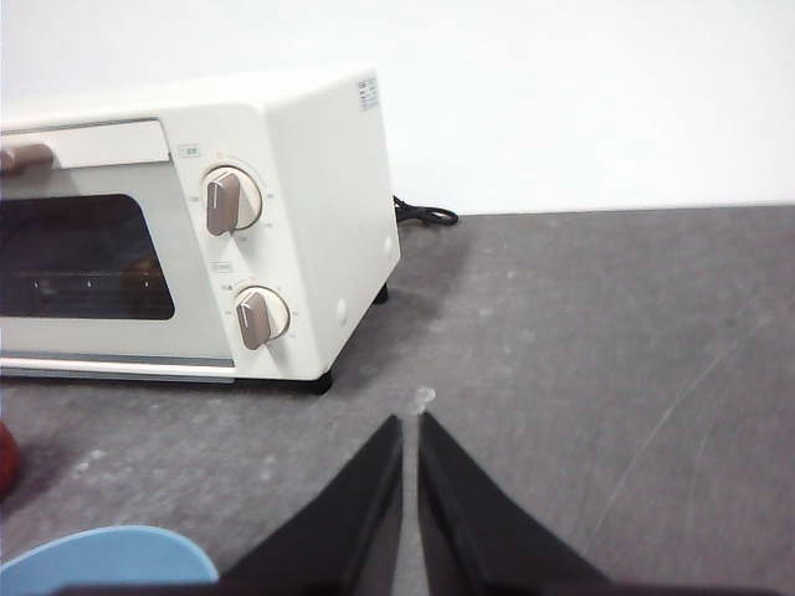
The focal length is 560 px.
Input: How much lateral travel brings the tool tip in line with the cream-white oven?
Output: 124 mm to the left
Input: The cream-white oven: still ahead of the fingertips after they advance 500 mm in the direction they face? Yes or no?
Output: no
